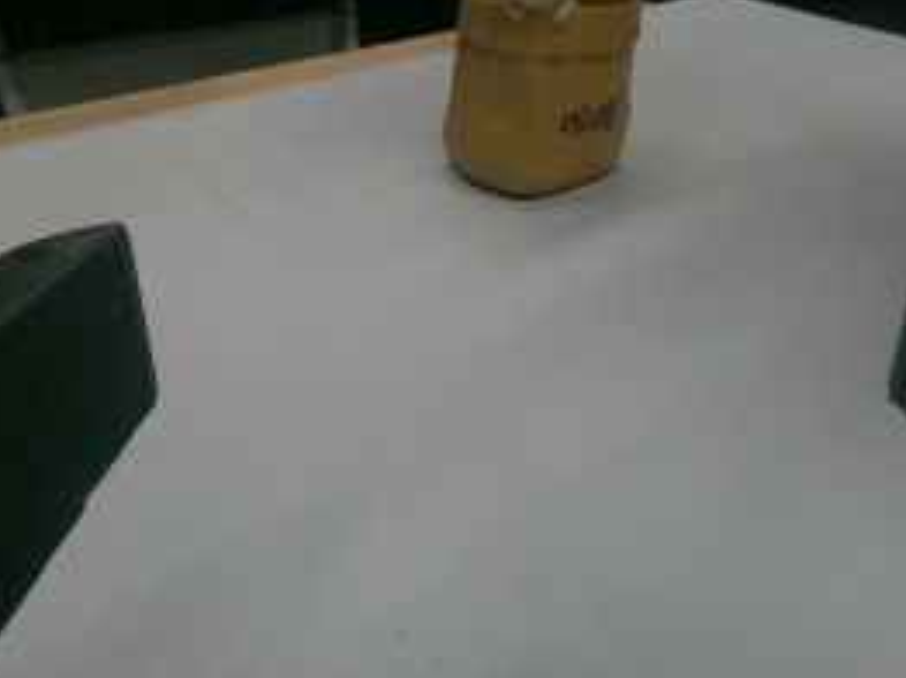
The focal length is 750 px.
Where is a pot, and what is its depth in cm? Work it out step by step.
Location: (541, 88)
Edges: (457, 48), (632, 70)
Apparent size = sqrt((632 - 457)^2 + (70 - 48)^2) = 176 px
True size: about 7.5 cm
Depth = focal length * true size / apparent size = 750 * 7.5 / 176 = 32.0 cm
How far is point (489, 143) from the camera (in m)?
0.318
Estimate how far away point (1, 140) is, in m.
0.368
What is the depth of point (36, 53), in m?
1.505
